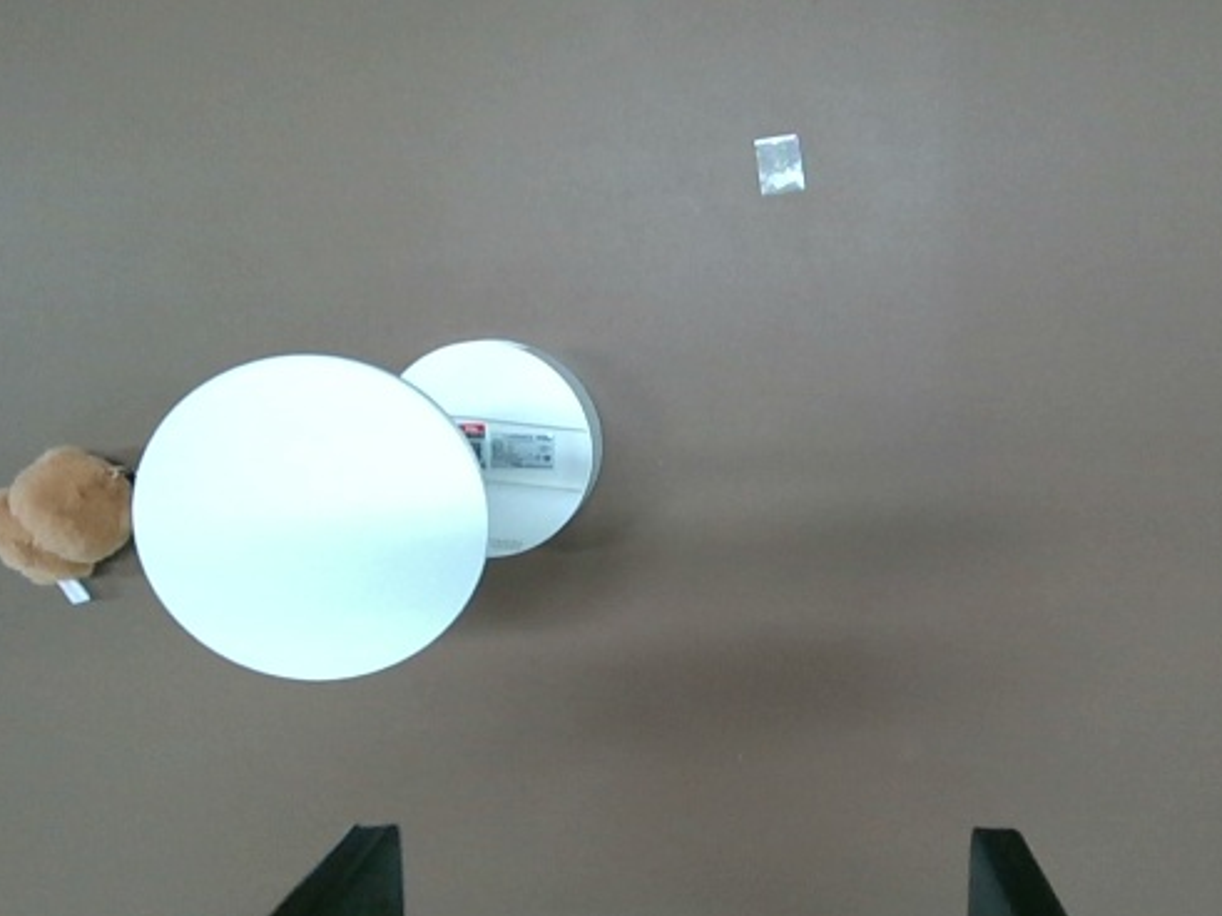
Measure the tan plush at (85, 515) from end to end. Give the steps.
True span: about 6.1 cm
Endpoints: (38, 461), (116, 551)
Span in the image = sqrt((116 - 38)^2 + (551 - 461)^2) = 119 px
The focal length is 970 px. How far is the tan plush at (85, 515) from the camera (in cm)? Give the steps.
Distance from the camera = focal length * true span / span in the image = 970 * 6.1 / 119 = 49.7 cm
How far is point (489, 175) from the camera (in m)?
0.525
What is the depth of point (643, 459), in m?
0.552
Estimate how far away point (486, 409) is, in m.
0.517
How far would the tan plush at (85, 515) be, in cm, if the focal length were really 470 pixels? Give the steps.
Distance from the camera = focal length * true span / span in the image = 470 * 6.1 / 119 = 24.1 cm
